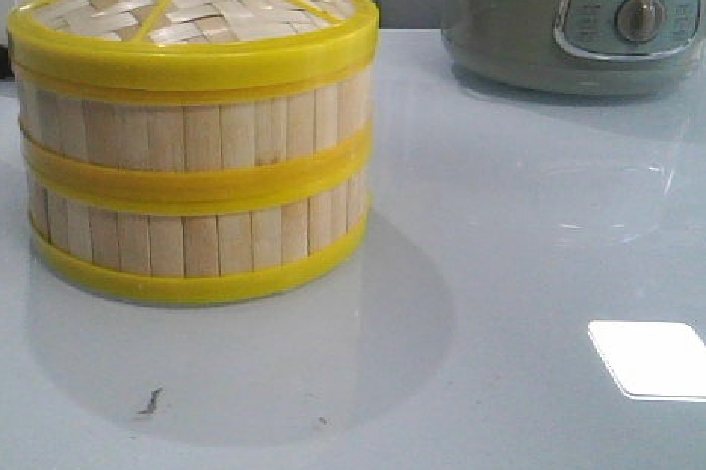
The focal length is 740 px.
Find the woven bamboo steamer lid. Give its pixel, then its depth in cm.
(192, 26), 37.8 cm
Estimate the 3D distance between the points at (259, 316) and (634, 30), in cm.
43.8
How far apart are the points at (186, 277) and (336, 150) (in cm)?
10.5
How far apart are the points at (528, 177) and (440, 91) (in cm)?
20.4
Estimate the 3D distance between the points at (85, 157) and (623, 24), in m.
0.482
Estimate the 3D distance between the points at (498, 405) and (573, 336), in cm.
7.2
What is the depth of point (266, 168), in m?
0.380
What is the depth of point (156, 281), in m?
0.395
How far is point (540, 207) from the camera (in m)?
0.511
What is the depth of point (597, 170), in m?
0.564
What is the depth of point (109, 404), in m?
0.337
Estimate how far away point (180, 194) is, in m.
0.376
